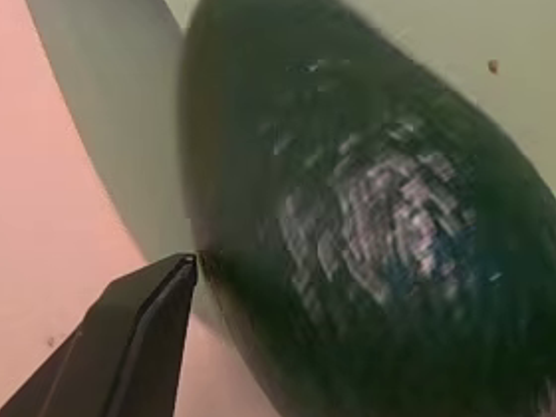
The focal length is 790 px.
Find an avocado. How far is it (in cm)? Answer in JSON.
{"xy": [392, 261], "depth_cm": 10.3}
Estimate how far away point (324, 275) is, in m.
0.106
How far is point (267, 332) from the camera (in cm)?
11.4
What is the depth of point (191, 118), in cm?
12.7
